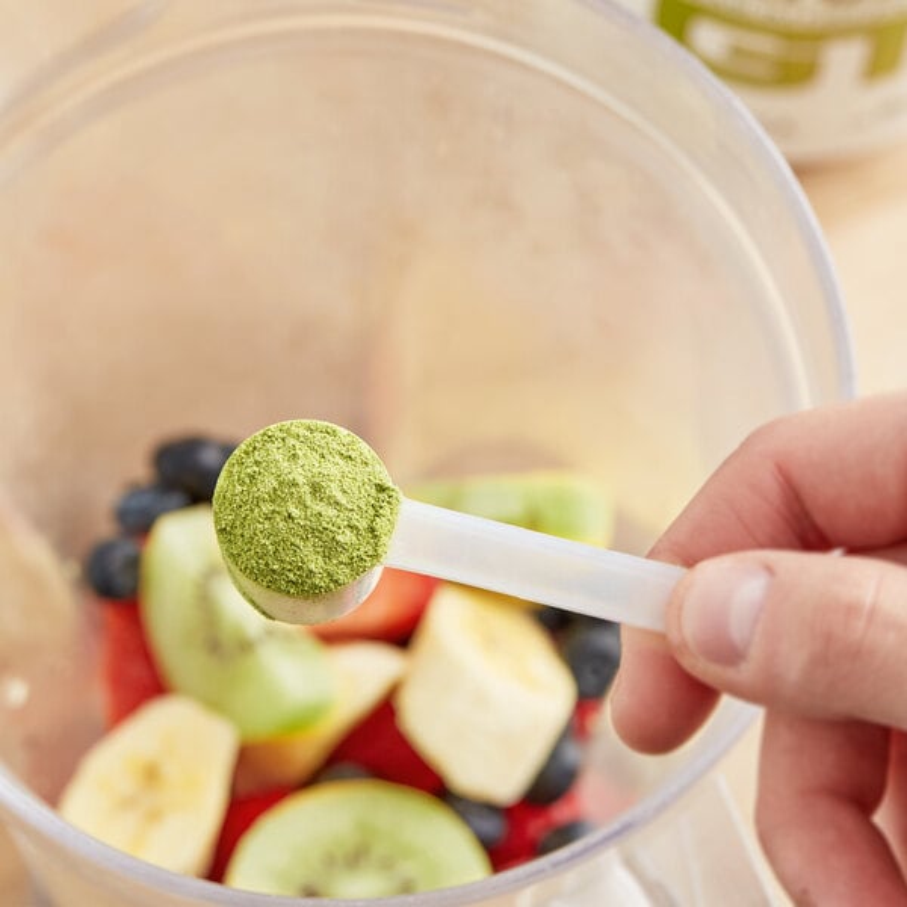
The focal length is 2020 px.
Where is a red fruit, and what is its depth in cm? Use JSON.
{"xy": [384, 609], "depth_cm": 45.5}
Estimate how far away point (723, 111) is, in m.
0.382
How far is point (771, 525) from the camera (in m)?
0.370
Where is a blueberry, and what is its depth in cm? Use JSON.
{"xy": [192, 464], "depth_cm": 45.7}
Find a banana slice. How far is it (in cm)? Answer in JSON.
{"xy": [482, 694], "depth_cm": 43.8}
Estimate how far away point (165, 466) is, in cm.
46.1
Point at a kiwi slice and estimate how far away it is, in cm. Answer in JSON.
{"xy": [357, 845], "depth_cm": 42.8}
